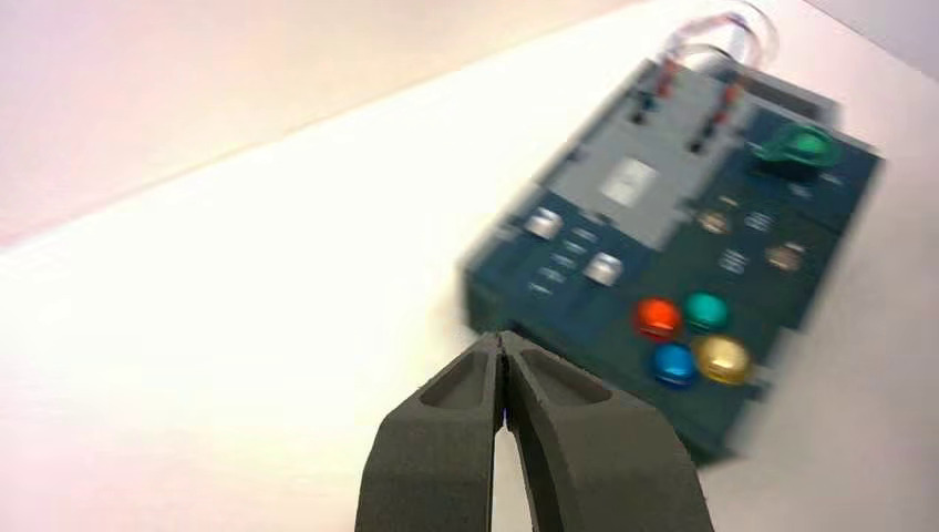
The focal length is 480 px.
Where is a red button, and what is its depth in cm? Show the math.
Position in the image: (657, 313)
Opposite edges: (636, 319), (680, 319)
Span in the image = 680 - 636 = 44 px
Physical span: about 2.9 cm
Distance from the camera = focal length * physical span / span in the image = 480 * 2.9 / 44 = 31.6 cm
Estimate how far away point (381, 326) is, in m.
0.38
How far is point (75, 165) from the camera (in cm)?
44.0
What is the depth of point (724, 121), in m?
0.43
